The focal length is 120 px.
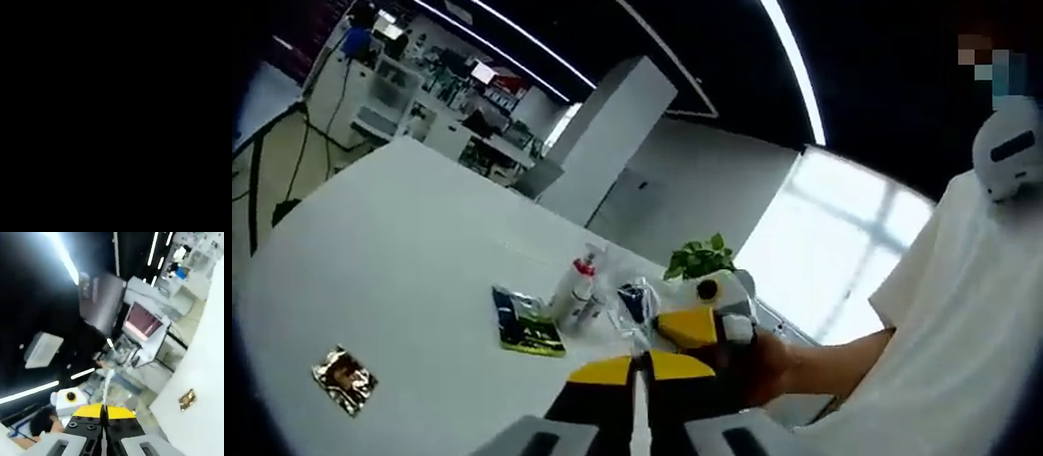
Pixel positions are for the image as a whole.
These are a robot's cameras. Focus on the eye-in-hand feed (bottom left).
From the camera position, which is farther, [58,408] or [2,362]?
[2,362]

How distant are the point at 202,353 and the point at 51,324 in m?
2.90

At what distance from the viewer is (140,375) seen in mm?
1820

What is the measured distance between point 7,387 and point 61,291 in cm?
296.7

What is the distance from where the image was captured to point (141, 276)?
15.297ft

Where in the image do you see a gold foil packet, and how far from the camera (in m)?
[187, 399], 0.283 m

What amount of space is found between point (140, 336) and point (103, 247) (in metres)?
2.68

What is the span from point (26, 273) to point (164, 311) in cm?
397.6

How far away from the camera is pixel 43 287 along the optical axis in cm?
179.3

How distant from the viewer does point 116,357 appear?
17.512 feet

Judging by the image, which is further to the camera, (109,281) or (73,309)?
(73,309)

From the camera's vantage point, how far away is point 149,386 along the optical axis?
1.79 metres

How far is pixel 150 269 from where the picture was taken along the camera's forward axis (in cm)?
447.6

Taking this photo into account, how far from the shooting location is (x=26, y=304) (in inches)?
66.78

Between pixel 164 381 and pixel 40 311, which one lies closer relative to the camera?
pixel 164 381

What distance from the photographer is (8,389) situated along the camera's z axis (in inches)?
89.28

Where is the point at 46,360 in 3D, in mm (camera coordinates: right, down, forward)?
(-1643, 417, 2676)

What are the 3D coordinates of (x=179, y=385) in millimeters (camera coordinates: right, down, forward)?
(258, 154, 384)
